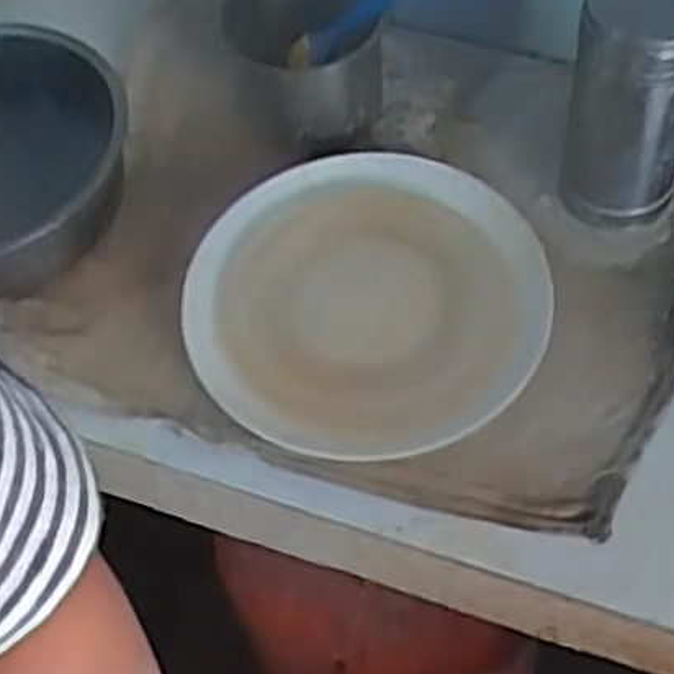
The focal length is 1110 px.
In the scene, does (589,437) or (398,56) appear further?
(398,56)

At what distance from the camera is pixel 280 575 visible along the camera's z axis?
862 mm

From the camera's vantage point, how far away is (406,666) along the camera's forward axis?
931mm

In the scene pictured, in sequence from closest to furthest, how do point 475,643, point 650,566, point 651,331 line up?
1. point 650,566
2. point 651,331
3. point 475,643

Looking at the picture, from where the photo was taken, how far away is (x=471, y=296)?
26.72 inches

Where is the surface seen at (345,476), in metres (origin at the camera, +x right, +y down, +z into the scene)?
(0.005, 0.083, 0.652)

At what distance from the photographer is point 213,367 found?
0.685 metres

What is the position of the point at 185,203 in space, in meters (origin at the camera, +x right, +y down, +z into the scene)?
(-0.104, -0.091, 0.790)

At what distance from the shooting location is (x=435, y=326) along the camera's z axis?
677 mm

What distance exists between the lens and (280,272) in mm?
712

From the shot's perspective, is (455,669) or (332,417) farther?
(455,669)

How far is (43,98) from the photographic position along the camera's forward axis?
749 millimetres

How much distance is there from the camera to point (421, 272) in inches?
27.36

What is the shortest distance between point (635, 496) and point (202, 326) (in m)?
0.286

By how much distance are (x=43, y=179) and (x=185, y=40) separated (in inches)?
5.85

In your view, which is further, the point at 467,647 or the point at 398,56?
the point at 467,647

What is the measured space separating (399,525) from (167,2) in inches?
16.99

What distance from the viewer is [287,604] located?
87.3 cm

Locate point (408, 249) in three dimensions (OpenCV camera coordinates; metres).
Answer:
(0.045, -0.054, 0.705)

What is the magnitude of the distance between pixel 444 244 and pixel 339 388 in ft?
0.378

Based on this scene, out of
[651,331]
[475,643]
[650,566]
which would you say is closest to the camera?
[650,566]

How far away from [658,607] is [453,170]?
1.017 ft

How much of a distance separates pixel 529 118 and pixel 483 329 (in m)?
0.186
